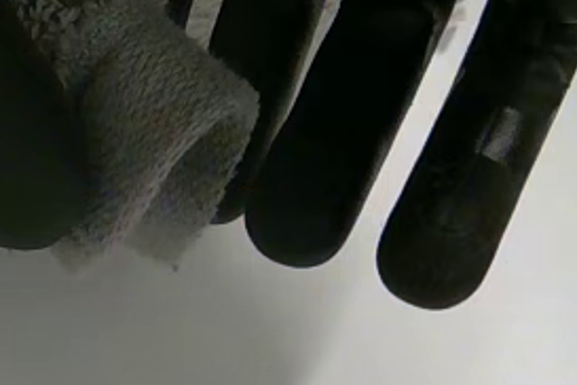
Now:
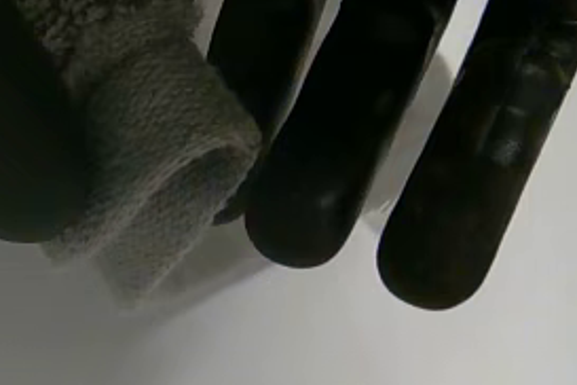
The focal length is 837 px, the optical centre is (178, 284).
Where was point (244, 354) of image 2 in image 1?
out of view
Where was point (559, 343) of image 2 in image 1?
out of view
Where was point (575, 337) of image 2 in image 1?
out of view
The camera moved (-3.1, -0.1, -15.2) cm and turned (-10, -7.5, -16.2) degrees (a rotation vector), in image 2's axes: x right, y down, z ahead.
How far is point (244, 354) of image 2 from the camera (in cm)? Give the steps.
In image 1: out of view, so can't triangulate
Depth: about 29.0 cm
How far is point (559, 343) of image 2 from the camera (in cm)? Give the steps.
In image 1: out of view, so can't triangulate
Depth: about 39.0 cm
